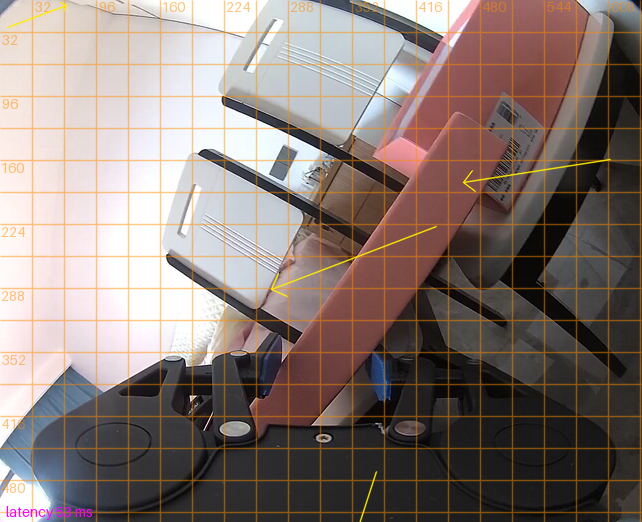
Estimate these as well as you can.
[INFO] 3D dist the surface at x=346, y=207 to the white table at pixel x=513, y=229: 89 centimeters.
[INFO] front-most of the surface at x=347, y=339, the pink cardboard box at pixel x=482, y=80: The surface at x=347, y=339.
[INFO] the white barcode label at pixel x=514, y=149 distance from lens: 20 centimeters.
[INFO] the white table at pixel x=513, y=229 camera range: 21 centimeters.
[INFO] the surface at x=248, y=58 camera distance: 53 centimeters.
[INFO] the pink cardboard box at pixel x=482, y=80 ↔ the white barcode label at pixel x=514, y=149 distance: 6 centimeters.
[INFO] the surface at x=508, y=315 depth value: 67 centimeters.
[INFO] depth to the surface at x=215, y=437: 5 centimeters.
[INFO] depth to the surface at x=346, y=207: 108 centimeters.
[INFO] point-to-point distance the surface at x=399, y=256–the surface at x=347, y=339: 4 centimeters.
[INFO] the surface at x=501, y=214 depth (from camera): 23 centimeters.
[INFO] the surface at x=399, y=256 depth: 11 centimeters.
